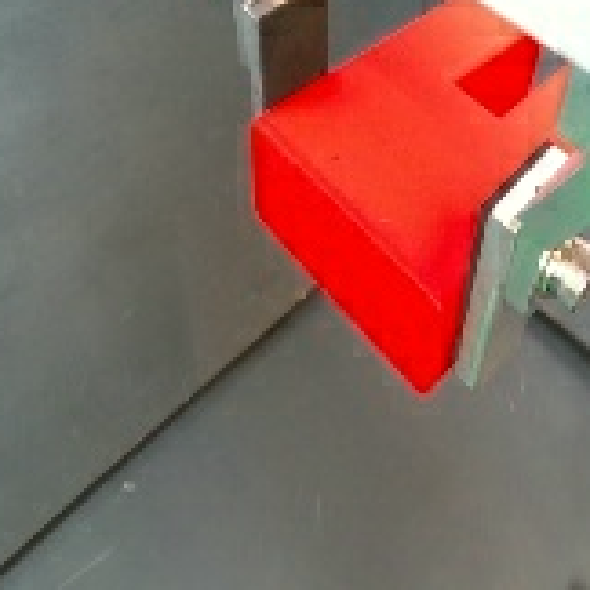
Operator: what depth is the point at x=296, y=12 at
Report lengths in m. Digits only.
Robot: 0.149
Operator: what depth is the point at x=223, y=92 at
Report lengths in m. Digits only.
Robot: 0.354
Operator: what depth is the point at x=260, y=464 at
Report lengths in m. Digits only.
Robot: 0.324
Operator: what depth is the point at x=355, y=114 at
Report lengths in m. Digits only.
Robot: 0.153
